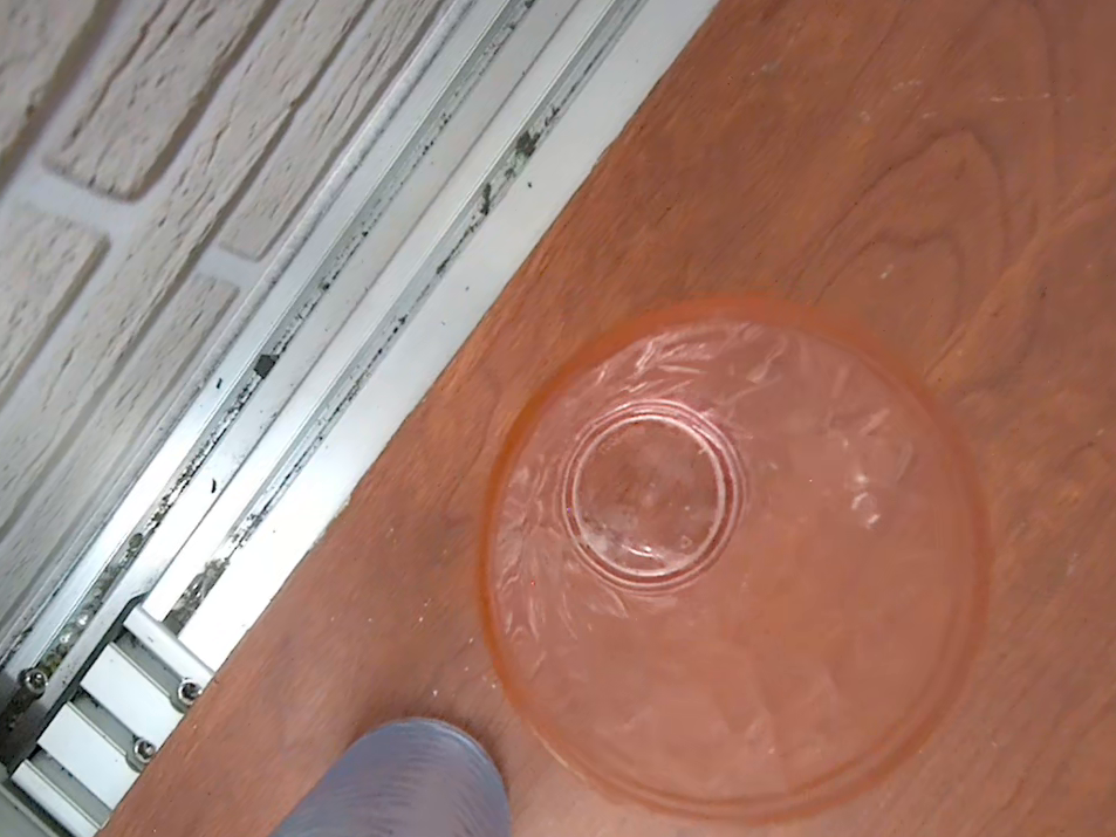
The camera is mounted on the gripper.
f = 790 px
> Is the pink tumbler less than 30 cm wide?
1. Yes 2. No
1. Yes
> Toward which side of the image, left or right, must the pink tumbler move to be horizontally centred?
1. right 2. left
2. left
